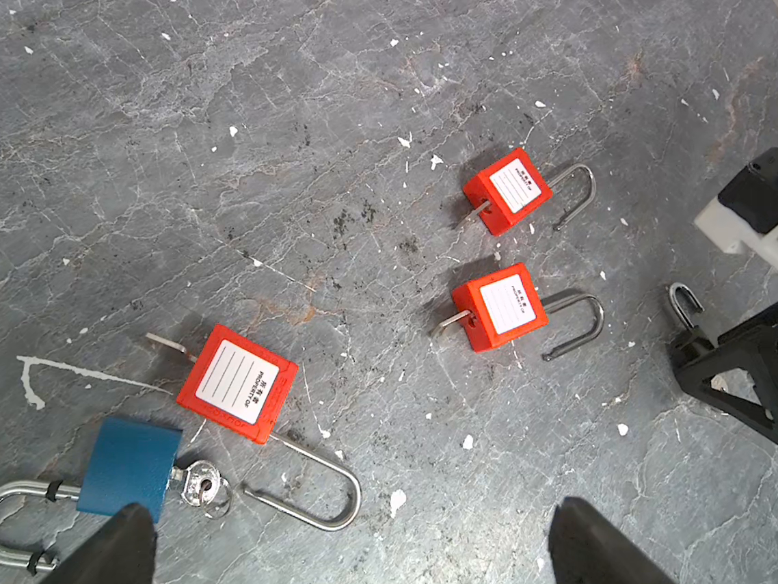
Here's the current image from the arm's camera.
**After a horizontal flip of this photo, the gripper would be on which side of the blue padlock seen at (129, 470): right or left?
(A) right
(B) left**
(B)

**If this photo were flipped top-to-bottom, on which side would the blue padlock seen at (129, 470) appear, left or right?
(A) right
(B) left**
(B)

